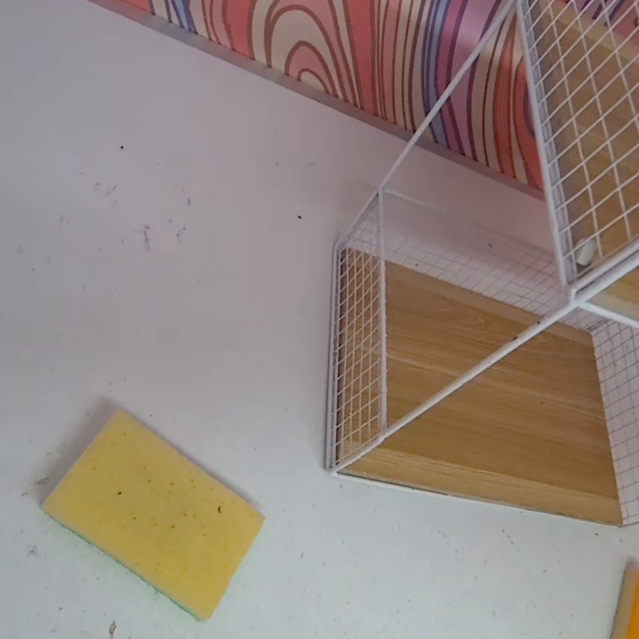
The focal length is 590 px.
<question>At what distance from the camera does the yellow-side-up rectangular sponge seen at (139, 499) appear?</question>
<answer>about 13.9 inches</answer>
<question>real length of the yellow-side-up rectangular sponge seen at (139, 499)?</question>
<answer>about 4.4 inches</answer>
